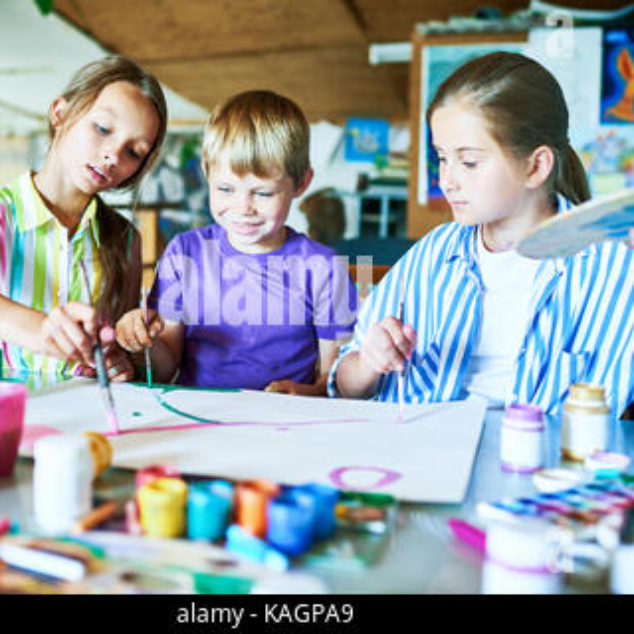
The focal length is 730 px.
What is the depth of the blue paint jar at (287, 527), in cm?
52.1
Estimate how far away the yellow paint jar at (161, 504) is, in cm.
54.8
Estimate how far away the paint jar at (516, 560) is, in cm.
48.2
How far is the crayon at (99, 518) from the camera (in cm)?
57.2
